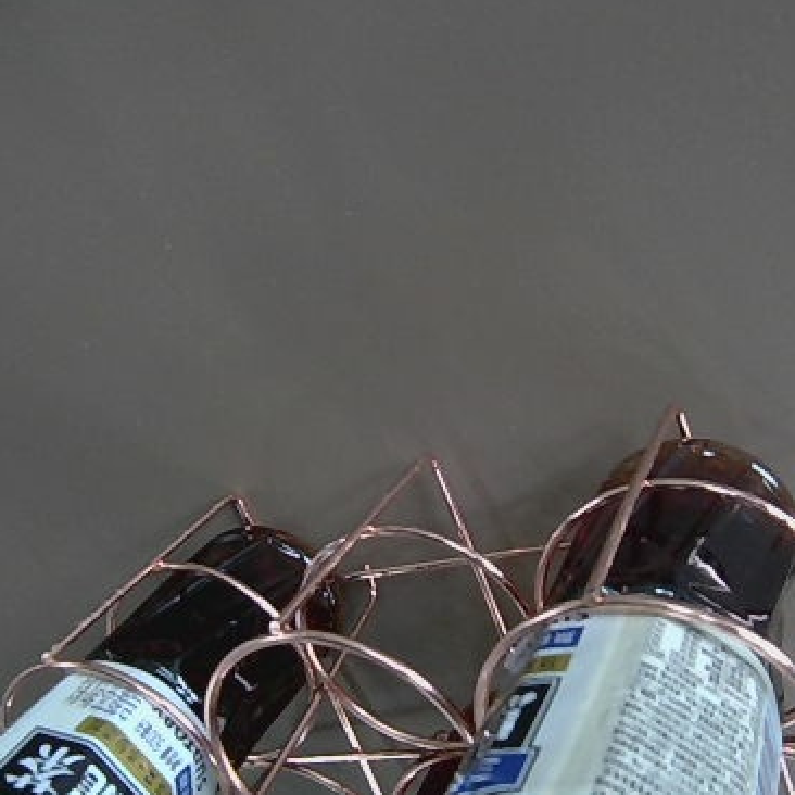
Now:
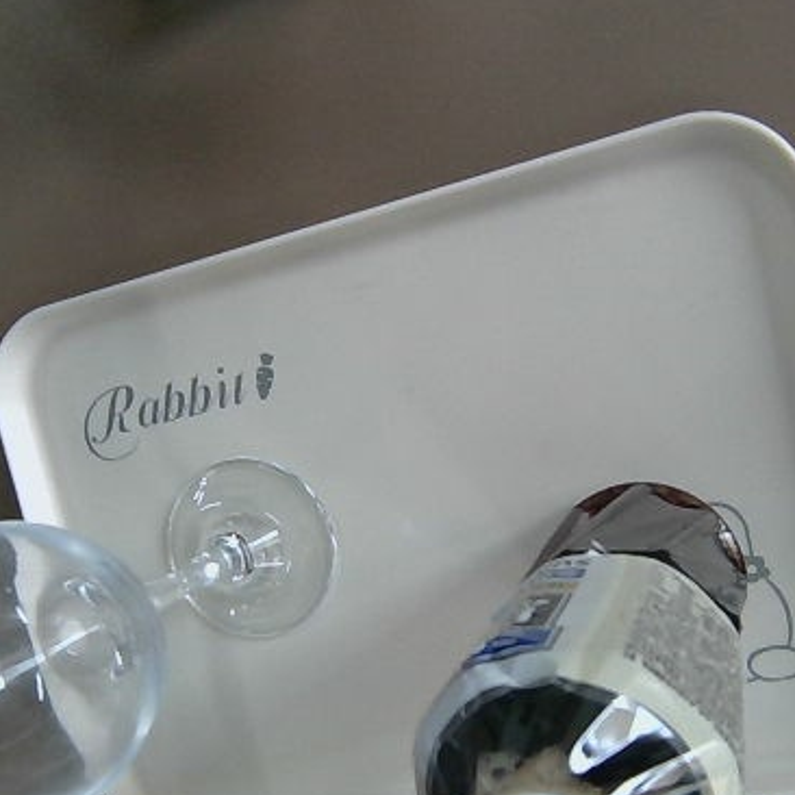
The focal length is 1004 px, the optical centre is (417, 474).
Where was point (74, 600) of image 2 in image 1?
out of view
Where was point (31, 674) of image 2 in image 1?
out of view
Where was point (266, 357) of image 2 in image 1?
out of view
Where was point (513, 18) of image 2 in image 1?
out of view
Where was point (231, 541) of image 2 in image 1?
out of view
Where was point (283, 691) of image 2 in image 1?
out of view
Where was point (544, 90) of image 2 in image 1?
out of view
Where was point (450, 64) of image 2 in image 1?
out of view
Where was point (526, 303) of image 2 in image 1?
out of view
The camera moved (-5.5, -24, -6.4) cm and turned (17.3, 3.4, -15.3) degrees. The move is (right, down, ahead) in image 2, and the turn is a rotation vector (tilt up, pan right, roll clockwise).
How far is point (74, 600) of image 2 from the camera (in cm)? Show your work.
In image 1: out of view, so can't triangulate
Depth: about 23.7 cm
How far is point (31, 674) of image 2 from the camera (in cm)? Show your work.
In image 1: out of view, so can't triangulate
Depth: about 22.0 cm
